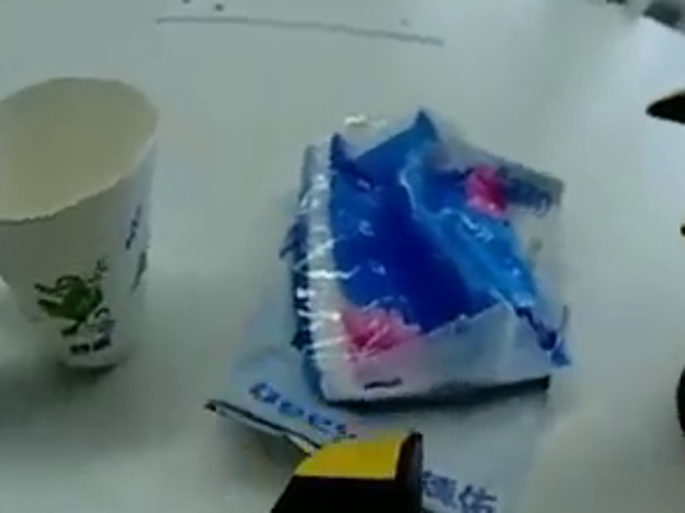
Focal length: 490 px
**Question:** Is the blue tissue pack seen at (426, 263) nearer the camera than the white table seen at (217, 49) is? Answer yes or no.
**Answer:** Yes

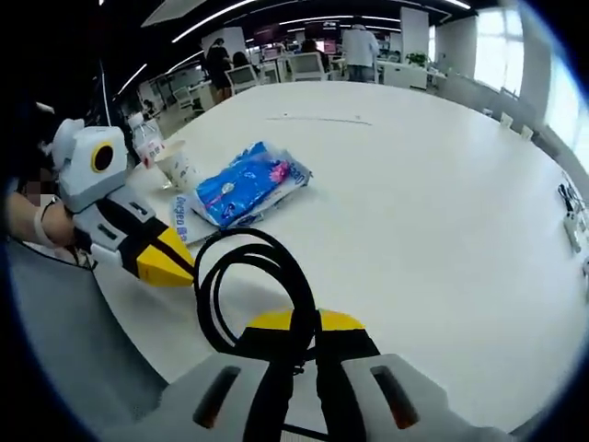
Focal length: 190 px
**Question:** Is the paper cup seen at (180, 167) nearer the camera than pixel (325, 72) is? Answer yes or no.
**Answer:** Yes

